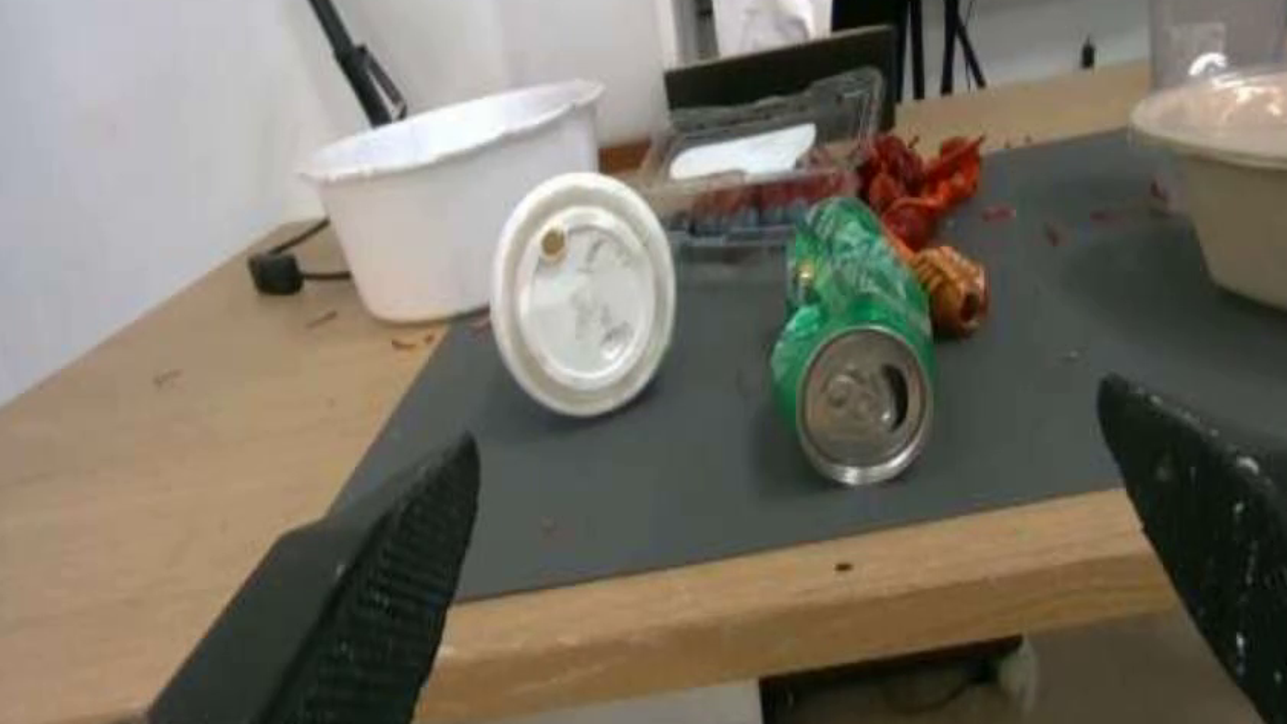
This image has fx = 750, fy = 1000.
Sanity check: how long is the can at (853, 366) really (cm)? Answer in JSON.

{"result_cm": 13}

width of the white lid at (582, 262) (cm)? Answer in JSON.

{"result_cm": 9}

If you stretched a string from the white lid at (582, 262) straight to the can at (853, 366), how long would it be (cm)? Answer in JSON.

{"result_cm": 14}

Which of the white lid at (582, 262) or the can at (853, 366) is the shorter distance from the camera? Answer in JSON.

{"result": "can"}

